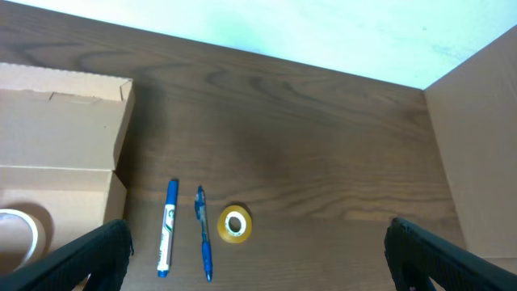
**Suppose the marker near column 167, row 225 was the goal and the gripper had been traveling to the right as the camera sees it. Has it stopped short or overshot?**
Overshot.

**To keep clear of the marker near column 167, row 225, which way should the gripper head, right or left, from the camera's view?**
Right.

